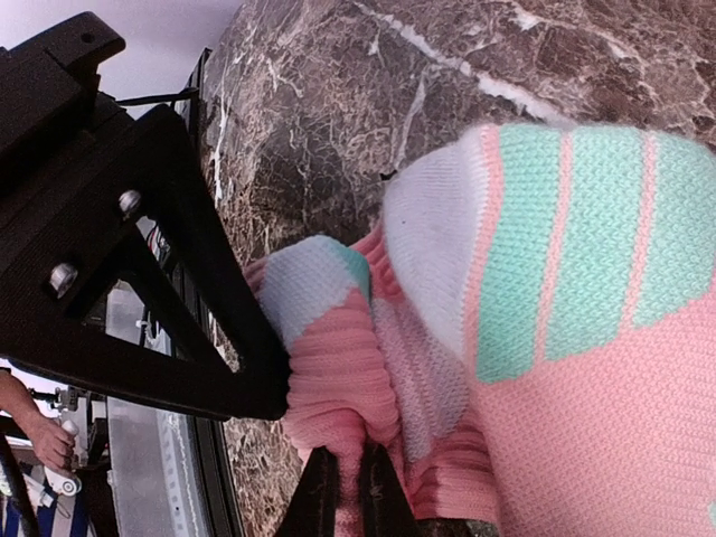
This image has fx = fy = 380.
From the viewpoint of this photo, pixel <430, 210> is 3 inches away.
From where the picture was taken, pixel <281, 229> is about 7 inches away.
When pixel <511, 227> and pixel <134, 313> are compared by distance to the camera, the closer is pixel <511, 227>.
